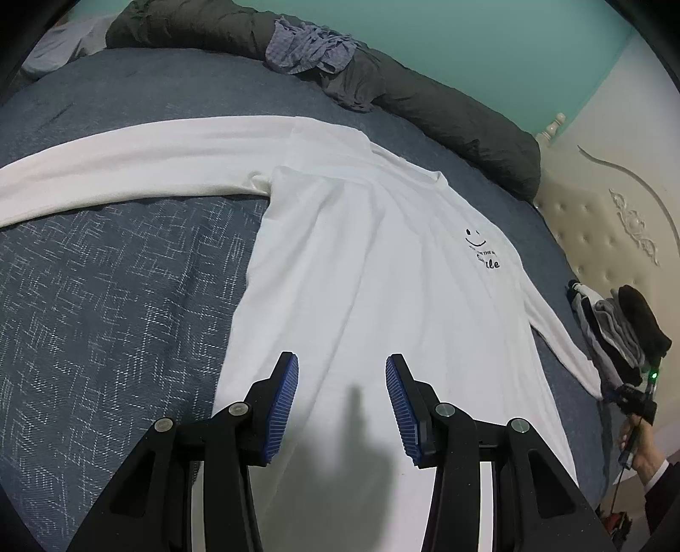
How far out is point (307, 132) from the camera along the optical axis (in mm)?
299

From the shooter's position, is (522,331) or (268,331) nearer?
(268,331)

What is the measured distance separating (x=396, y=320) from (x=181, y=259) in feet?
0.534

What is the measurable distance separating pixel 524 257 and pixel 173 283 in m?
0.680

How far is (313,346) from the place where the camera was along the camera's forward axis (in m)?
0.158

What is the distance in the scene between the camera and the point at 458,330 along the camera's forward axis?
233mm

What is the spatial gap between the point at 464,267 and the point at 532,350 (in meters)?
0.162

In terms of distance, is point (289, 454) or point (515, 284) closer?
point (289, 454)

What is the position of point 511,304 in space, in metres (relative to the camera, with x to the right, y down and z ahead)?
(0.246, 0.021, 0.323)

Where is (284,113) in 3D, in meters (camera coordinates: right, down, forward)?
(-0.091, -0.289, 0.351)

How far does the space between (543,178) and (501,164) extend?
397 mm

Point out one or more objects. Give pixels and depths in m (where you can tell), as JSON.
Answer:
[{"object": "white long-sleeved shirt", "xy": [382, 254], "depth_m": 0.239}, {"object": "blue bed cover", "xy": [106, 297]}, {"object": "cream headboard", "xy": [603, 221]}, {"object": "rolled dark quilt", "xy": [446, 114], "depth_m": 0.684}, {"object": "checked garment", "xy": [306, 46]}]

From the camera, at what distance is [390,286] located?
220 mm

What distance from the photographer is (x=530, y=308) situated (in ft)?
1.180

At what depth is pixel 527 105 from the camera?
74.6 centimetres

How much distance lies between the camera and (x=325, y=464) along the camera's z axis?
0.120m

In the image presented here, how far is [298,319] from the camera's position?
16.2 centimetres

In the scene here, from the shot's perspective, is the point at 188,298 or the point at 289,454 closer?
the point at 289,454
